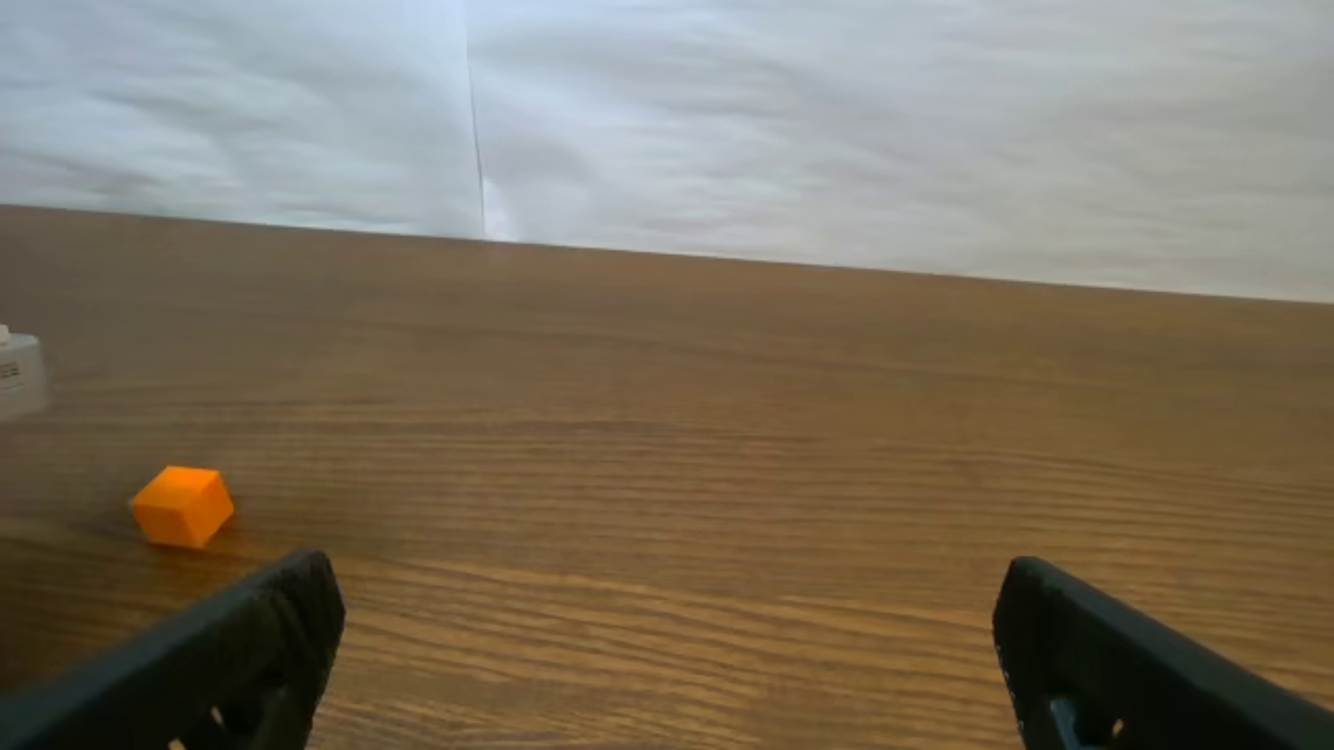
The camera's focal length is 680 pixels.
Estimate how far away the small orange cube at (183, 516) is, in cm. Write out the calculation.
True span ≈ 3.8 cm
Edge pixels: (183, 467), (183, 546)
Span in pixels = 546 - 467 = 79 px
Depth = focal length × true span / span in pixels = 680 × 3.8 / 79 = 32.7 cm
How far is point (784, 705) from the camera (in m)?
0.265
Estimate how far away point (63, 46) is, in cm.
58.6
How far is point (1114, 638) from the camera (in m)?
0.076
